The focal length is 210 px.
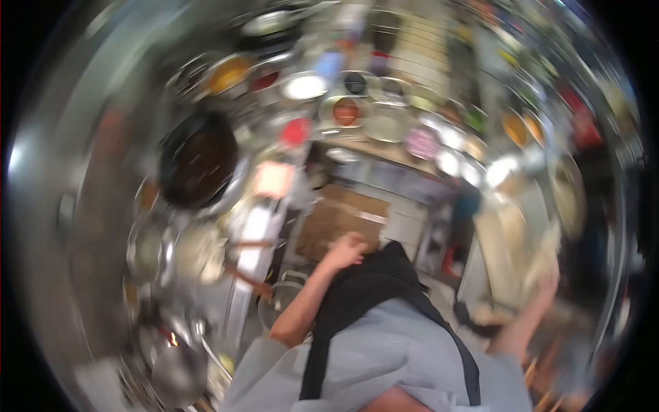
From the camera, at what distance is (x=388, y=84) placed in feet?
2.506

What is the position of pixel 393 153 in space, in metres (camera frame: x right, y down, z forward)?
(0.255, -0.205, 0.790)

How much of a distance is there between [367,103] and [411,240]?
0.964 meters

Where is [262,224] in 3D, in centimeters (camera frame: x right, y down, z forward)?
(-25.1, 7.2, 76.6)

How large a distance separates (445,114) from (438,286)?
3.703 feet

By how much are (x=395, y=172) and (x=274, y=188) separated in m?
0.806

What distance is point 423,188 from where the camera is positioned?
119.1 cm

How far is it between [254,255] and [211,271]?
0.649 feet

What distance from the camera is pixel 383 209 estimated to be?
1.502 m

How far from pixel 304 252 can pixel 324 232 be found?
0.671ft

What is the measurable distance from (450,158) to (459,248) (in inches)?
17.68

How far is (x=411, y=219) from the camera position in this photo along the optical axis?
4.452 feet

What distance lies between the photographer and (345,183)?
1507mm

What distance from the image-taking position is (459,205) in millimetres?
941

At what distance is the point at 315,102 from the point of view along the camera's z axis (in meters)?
0.851

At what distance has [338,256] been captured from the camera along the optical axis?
506mm

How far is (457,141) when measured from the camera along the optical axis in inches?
28.40

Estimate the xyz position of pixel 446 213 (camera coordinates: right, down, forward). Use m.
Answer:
(0.678, 0.044, 1.093)
